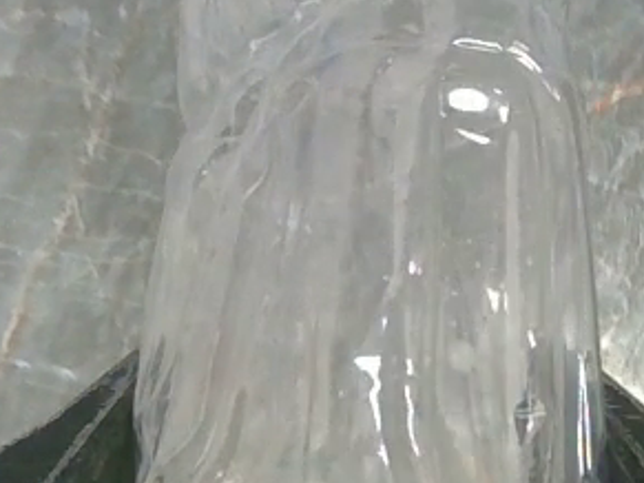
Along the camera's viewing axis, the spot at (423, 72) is 12 centimetres out.
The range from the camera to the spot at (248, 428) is 10 centimetres.
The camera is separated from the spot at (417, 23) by 12 centimetres.
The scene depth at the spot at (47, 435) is 11 centimetres.
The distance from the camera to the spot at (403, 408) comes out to 10 centimetres.
